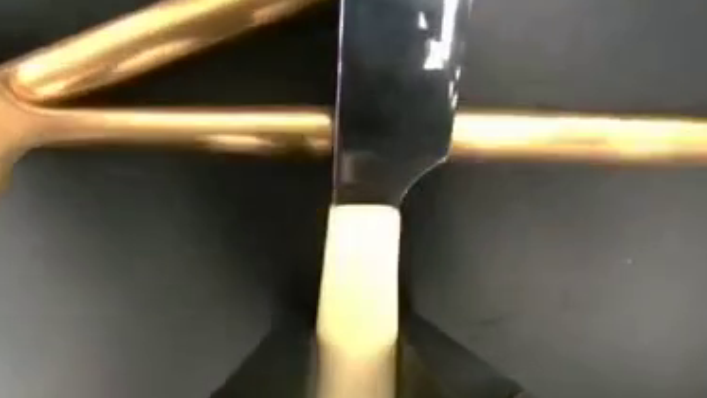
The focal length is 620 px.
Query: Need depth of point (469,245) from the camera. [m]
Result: 0.105 m
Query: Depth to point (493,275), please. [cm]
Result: 11.1 cm
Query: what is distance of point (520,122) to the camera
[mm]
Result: 95 mm
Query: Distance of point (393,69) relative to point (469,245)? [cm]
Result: 3.4 cm
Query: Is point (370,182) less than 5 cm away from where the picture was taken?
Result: No
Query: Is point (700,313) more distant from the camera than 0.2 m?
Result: No
